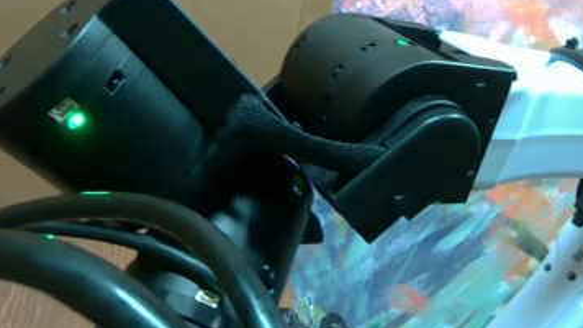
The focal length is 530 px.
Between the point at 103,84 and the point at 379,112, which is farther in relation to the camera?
the point at 379,112

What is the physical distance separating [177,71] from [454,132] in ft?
0.300

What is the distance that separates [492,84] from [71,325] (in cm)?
58.3

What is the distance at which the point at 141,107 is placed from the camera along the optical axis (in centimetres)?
15.5

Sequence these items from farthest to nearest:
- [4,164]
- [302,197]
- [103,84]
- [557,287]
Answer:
[4,164] → [557,287] → [302,197] → [103,84]

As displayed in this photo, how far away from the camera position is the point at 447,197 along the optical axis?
194 mm

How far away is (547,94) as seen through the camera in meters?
0.213

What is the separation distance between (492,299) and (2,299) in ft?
3.022

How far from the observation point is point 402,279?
3.462 ft

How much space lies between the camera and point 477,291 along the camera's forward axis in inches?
43.74

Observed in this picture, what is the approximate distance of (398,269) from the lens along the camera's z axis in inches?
41.06

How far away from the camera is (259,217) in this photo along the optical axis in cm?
18.7

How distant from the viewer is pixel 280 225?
7.60 inches

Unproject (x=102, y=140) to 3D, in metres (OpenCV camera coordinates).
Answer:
(-0.053, -0.007, 0.153)

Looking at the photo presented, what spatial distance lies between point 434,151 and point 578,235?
0.723 ft

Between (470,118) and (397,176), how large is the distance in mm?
39

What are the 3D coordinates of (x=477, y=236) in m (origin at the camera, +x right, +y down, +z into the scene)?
(0.368, 0.144, 1.042)

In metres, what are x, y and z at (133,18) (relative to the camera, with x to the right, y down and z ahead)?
(-0.044, -0.041, 0.150)

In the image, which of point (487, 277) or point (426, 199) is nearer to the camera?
point (426, 199)

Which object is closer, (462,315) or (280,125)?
(280,125)

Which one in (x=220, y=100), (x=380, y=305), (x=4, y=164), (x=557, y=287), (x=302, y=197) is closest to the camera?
(x=220, y=100)

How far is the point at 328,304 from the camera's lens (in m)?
1.049

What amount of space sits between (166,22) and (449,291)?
3.461ft
